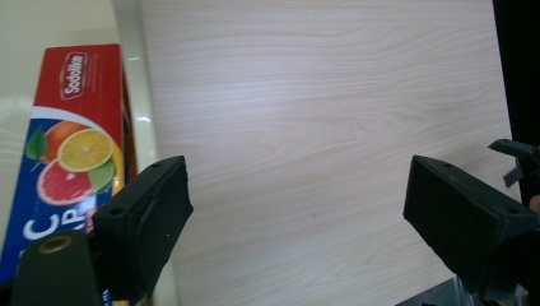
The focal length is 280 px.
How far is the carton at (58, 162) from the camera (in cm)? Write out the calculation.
Real size ≈ 5.8 cm
Opposite edges: (22, 155), (124, 177)
Size in the image = sqrt((124 - 22)^2 + (177 - 155)^2) = 104 px
Depth = focal length * real size / size in the image = 280 * 5.8 / 104 = 15.6 cm
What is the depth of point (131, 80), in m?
0.139
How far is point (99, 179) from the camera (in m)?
0.153
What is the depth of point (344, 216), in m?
0.348
